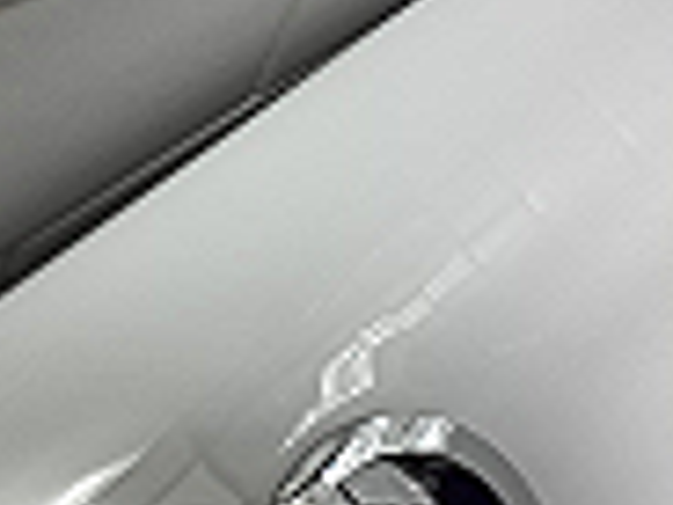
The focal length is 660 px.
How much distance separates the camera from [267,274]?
132 mm

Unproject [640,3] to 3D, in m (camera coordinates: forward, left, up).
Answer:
(0.202, -0.088, 0.072)

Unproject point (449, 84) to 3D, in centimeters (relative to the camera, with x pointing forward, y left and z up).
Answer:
(16.7, -2.8, 4.2)

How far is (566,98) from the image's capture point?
17.7 cm

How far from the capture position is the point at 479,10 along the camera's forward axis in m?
0.18

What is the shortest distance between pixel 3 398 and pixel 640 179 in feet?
0.51

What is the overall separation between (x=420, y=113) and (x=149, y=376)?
89 millimetres

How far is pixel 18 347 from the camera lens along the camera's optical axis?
0.11 meters

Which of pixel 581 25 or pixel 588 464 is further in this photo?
pixel 581 25

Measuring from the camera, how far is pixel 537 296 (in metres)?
0.15

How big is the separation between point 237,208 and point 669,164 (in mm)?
116

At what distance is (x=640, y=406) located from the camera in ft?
0.49

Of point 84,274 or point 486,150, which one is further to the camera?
point 486,150

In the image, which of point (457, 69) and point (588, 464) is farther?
point (457, 69)

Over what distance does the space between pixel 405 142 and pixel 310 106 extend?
0.078 feet

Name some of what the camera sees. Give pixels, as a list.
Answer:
- round chrome-rimmed flush button (405, 486)

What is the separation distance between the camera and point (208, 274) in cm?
12.8

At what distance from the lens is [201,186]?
0.14 m
